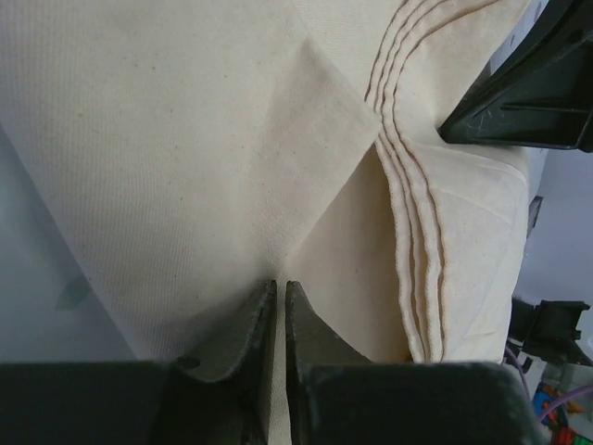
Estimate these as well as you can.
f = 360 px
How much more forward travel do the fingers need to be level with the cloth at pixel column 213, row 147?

0.8 inches

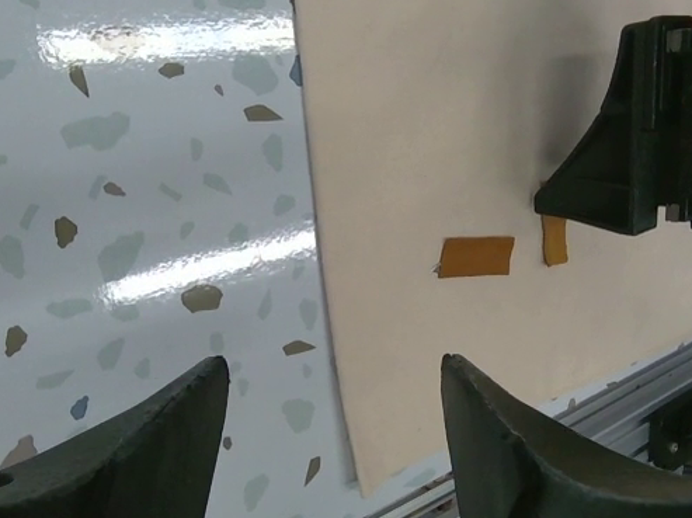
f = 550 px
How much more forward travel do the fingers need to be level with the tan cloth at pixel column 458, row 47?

8.0 inches

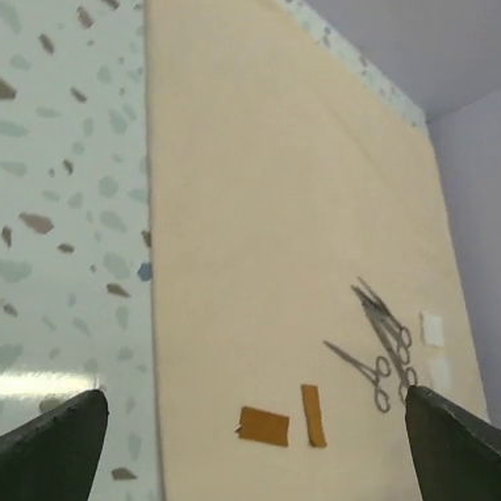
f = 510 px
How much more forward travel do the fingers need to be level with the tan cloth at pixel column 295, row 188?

14.7 inches

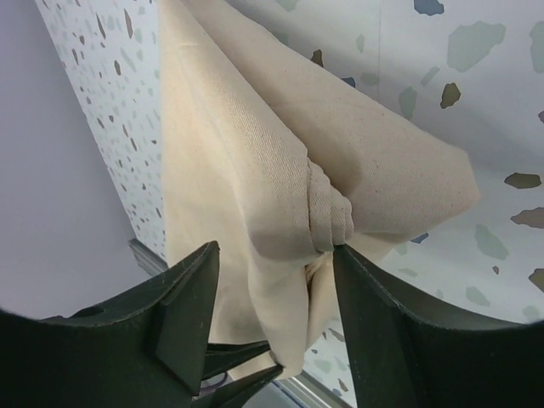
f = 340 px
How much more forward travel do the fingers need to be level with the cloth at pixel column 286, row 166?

0.7 inches

